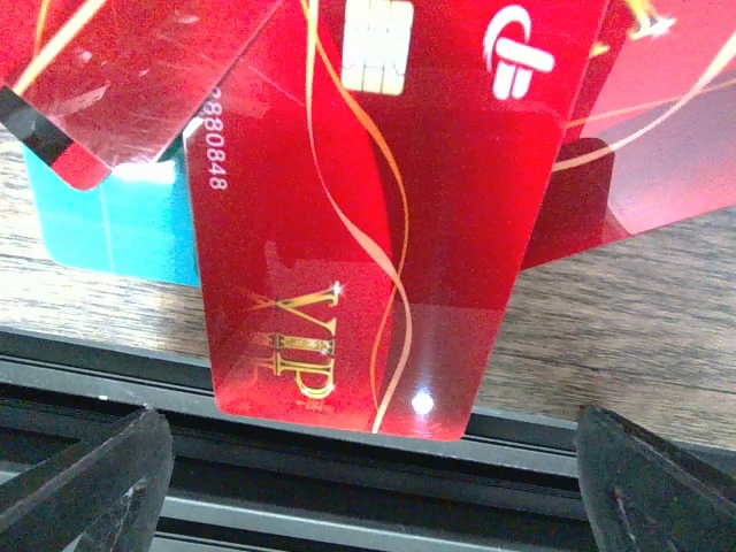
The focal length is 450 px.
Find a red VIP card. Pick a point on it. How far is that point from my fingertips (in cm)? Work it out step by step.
Where the fingertips would meet: pixel (373, 438), depth ≈ 9.5 cm
Red VIP card: pixel (372, 152), depth ≈ 6.5 cm
Ahead = object depth - fingertip depth = 6.5 - 9.5 = -3.0 cm
Right of the fingertips ≈ -0.1 cm
Down from the fingertips ≈ -5.2 cm
Distance = √(ahead² + right² + down²) = √((-3.0)² + (-0.1)² + (-5.2)²) = 6.0 cm
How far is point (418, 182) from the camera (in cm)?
6.7
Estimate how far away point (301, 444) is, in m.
0.12
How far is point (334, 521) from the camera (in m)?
0.11
